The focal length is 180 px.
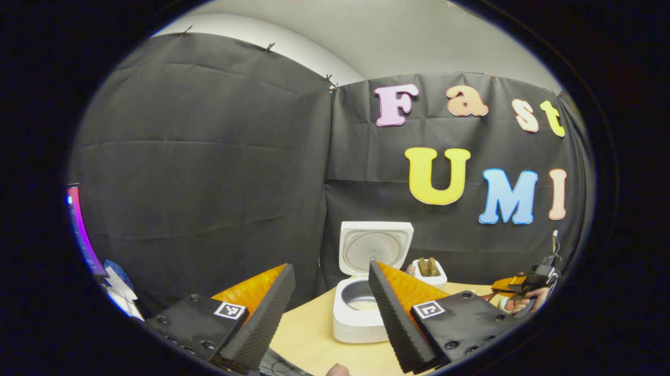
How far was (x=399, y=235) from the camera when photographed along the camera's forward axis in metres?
0.559

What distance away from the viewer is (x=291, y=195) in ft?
3.313

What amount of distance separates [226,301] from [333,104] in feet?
5.148

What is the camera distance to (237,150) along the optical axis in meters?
0.724

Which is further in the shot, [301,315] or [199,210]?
[199,210]

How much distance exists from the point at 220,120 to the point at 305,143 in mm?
579

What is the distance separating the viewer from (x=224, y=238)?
665mm

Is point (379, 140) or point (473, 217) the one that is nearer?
point (473, 217)

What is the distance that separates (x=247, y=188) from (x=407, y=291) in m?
0.836

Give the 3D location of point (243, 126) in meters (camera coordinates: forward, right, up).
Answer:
(0.733, -0.446, 0.341)

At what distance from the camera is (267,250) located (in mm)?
864

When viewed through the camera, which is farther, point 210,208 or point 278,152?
point 278,152

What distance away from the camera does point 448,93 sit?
0.789 meters

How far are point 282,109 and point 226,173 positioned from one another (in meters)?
0.555

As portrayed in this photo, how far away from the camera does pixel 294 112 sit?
1.016 metres

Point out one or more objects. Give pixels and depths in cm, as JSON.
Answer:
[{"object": "rice cooker", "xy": [363, 295], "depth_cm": 58.5}]

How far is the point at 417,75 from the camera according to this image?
3.039 feet

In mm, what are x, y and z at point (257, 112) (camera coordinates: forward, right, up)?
(793, -407, 460)
